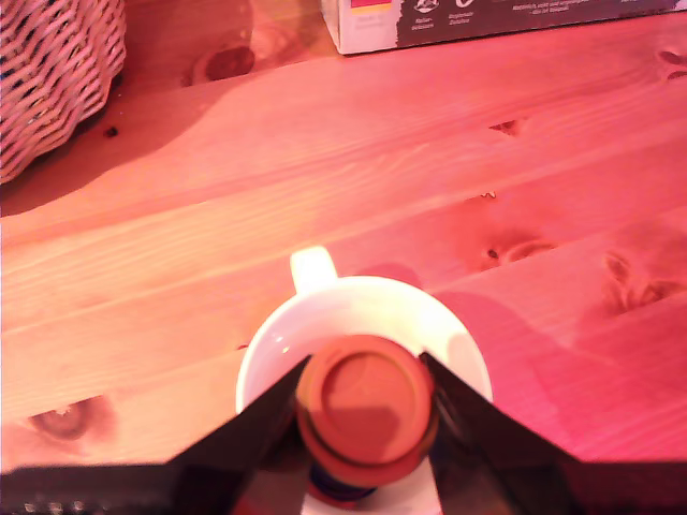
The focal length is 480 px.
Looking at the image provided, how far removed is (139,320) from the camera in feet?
0.82

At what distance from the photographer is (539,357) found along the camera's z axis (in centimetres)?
24.6

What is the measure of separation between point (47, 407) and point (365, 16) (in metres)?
0.29

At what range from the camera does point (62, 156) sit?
29.6 centimetres

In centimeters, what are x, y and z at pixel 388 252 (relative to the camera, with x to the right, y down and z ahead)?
(2.3, -0.5, 27.2)

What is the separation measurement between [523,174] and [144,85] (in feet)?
0.83

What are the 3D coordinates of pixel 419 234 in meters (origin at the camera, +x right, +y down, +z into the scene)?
(0.042, -0.016, 0.278)

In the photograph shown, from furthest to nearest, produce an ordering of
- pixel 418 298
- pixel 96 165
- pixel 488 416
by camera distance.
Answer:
pixel 96 165 → pixel 418 298 → pixel 488 416

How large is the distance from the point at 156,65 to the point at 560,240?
28.6cm

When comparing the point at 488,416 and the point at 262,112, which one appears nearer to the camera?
the point at 488,416

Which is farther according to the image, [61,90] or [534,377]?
[61,90]

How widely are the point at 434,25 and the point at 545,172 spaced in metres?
0.13

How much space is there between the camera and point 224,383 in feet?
0.78

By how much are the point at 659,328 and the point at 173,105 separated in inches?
12.41

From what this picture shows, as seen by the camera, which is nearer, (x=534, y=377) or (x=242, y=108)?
(x=534, y=377)

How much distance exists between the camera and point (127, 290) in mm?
258

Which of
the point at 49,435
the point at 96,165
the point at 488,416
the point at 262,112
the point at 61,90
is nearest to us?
the point at 488,416

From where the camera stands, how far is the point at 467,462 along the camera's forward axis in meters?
0.08

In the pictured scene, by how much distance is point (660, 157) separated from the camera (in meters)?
0.31

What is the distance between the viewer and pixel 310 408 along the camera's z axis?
9.6cm

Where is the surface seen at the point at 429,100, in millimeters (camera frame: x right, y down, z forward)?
(56, -109, 326)

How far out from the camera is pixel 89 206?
28.0 centimetres

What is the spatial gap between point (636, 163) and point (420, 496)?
10.20 inches
